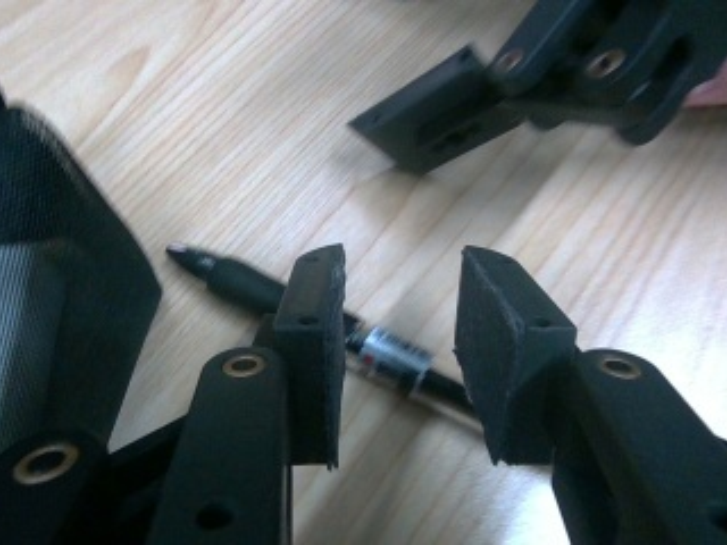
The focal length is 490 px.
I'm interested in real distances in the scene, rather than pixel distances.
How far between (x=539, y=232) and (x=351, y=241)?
53 mm

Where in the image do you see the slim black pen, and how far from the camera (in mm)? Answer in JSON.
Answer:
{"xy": [251, 282], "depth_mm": 120}

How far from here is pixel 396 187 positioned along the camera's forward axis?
0.478 feet

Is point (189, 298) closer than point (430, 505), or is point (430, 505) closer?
point (430, 505)

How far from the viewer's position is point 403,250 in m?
0.136

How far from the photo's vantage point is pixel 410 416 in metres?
0.116

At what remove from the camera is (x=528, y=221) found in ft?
0.462

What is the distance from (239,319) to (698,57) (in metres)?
0.113

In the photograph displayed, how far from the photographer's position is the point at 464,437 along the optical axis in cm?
11.4

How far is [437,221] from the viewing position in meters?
0.140

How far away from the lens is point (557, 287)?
0.432 feet

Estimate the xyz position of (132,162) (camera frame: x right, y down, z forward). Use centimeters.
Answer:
(-7.1, -3.4, 15.0)

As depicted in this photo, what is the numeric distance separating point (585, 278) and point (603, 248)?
0.011m

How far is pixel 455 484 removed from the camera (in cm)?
11.0

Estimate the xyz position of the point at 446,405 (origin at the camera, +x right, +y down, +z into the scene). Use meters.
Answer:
(0.019, 0.030, 0.113)

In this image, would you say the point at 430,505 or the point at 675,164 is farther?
the point at 675,164

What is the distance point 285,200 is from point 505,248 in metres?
0.064

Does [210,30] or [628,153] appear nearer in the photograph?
[628,153]
